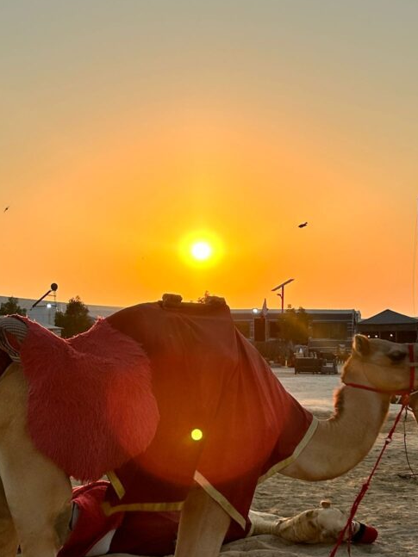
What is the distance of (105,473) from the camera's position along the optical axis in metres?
3.39

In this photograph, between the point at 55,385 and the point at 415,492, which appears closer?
the point at 55,385

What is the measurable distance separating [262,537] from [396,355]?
319cm

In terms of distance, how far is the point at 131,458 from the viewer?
341 cm

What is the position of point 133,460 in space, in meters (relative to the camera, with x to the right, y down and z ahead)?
(-0.37, 0.90, 3.48)

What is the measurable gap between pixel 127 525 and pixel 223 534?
2647mm

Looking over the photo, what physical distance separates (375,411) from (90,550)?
3.10 meters

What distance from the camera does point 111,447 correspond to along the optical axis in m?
3.31

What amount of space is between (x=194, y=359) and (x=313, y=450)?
83cm

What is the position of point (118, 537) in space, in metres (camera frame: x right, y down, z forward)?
(-0.78, 2.23, 6.02)

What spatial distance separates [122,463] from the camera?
3.36 m

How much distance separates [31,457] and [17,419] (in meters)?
0.19

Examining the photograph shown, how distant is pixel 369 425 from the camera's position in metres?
3.91

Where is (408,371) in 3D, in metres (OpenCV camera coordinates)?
(1.10, 0.52, 3.99)

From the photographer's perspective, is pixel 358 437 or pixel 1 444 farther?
pixel 358 437

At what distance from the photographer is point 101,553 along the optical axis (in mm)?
5924

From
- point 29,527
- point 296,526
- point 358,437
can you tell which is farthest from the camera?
point 296,526

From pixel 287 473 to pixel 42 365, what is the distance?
1.41 meters

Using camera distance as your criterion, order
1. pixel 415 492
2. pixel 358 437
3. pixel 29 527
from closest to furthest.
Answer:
1. pixel 29 527
2. pixel 358 437
3. pixel 415 492

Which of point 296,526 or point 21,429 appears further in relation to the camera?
point 296,526

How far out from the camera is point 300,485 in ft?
30.8

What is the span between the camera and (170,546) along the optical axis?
19.7 ft

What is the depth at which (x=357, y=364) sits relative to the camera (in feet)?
13.4
